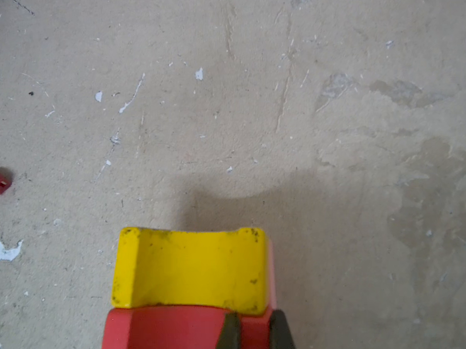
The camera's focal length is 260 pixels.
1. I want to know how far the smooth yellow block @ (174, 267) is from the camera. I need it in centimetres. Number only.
10.5
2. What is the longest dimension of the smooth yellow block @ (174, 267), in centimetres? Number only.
5.8
